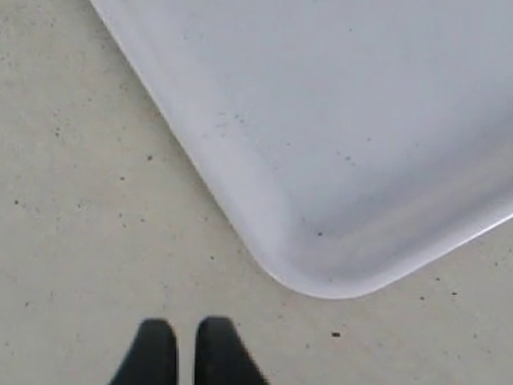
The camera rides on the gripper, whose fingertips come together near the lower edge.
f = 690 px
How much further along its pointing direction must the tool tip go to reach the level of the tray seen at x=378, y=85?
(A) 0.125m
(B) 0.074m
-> (A)
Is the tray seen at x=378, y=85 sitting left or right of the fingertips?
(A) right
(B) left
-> (A)
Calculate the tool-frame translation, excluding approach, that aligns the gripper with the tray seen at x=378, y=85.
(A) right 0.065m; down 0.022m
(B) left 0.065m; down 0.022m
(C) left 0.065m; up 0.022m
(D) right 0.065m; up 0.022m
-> (D)
